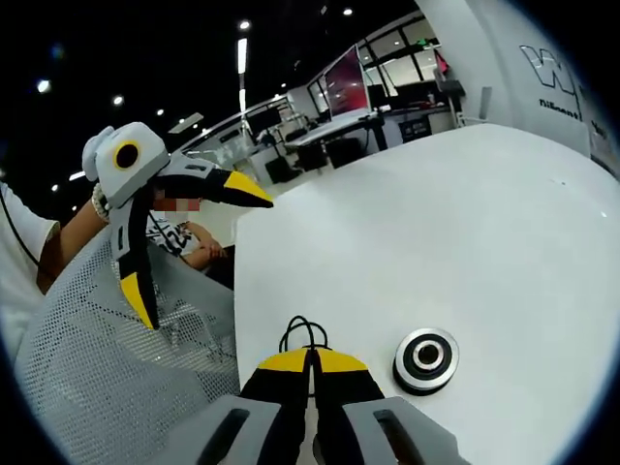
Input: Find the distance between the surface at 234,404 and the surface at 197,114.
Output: 463.0 cm
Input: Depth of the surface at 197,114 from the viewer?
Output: 302.8 cm
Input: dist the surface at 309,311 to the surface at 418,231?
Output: 14.5 cm
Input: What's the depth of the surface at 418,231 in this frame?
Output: 20.8 cm
